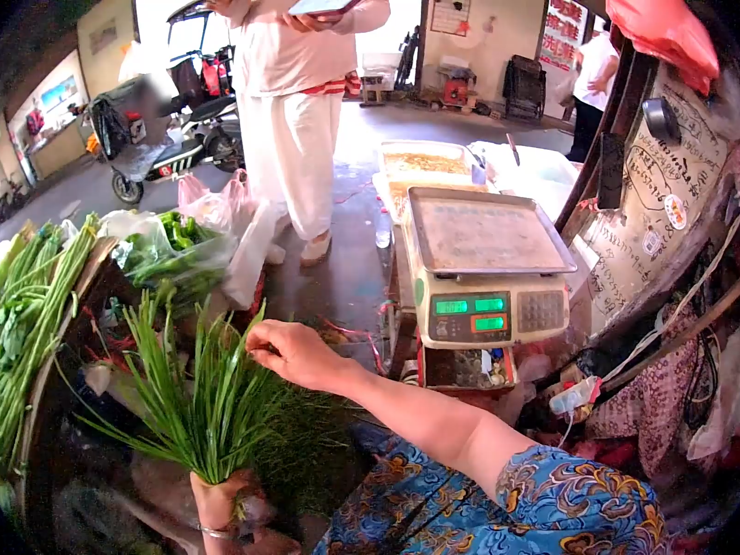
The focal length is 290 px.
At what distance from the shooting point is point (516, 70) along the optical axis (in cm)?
223.5

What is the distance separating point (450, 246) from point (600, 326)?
0.435 m

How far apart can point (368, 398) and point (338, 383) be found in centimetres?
4.1

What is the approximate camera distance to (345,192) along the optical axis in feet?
5.199

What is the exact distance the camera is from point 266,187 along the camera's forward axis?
3.616 ft

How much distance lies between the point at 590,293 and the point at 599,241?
0.423 ft

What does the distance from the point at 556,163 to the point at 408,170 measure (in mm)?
525

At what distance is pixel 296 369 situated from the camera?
320 millimetres

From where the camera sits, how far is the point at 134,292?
506 mm

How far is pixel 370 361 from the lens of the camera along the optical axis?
92.2 centimetres

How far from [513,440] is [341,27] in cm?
72.5

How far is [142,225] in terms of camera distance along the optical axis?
56.9 cm

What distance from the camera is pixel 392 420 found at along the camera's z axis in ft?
1.038

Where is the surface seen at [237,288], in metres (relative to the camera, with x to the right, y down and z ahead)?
(-0.437, 0.036, 0.870)

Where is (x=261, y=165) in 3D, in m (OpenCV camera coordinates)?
(-0.401, -0.416, 0.943)

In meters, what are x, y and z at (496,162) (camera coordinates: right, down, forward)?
(0.460, -0.418, 0.900)

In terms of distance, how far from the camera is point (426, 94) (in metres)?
2.460
